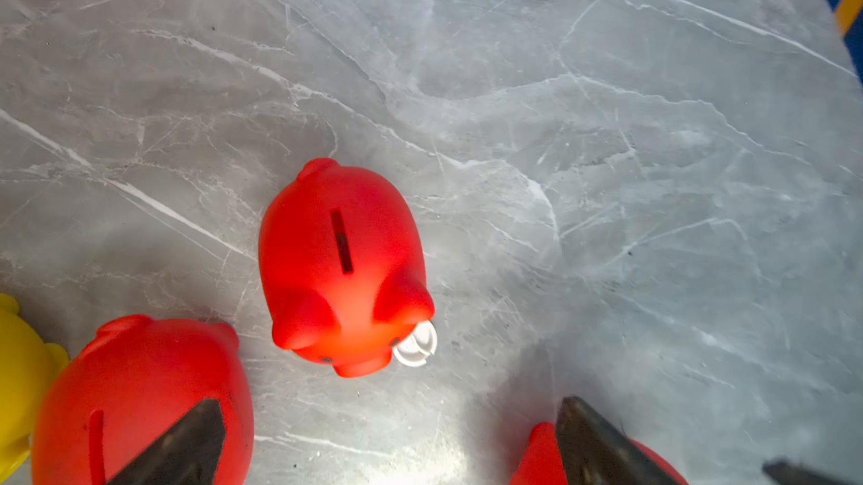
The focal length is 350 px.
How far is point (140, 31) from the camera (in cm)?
27.5
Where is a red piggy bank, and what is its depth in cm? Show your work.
Position in the image: (339, 242)
Edges: (321, 158), (363, 375)
Size in pixels = √((363 - 321)² + (375 - 158)²) = 221 px
Real size ≈ 12.3 cm
Depth = focal length × real size / size in pixels = 350 × 12.3 / 221 = 19.5 cm
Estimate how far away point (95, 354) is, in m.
0.174
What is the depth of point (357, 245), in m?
0.179
